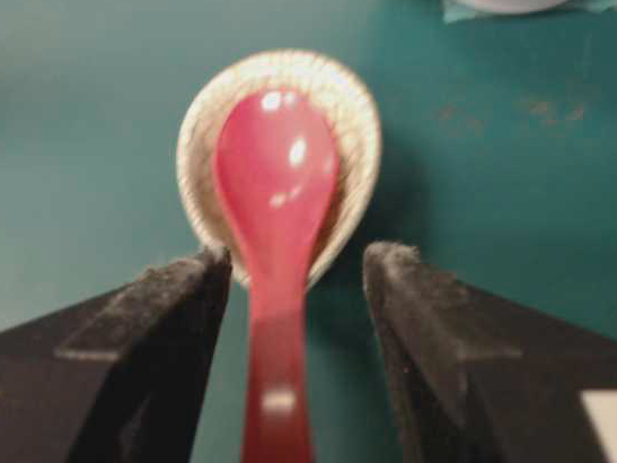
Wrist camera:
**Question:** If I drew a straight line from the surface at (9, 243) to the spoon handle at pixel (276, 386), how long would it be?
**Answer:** Looks like 13.8 centimetres.

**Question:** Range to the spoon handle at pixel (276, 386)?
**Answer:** Close to 16.1 centimetres.

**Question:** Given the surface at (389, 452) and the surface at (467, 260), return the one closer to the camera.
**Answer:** I'd say the surface at (389, 452).

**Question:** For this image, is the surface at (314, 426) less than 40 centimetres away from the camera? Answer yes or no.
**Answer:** yes

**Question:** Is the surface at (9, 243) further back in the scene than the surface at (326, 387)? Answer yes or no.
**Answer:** yes

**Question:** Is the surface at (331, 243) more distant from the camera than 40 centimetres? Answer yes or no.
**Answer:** no

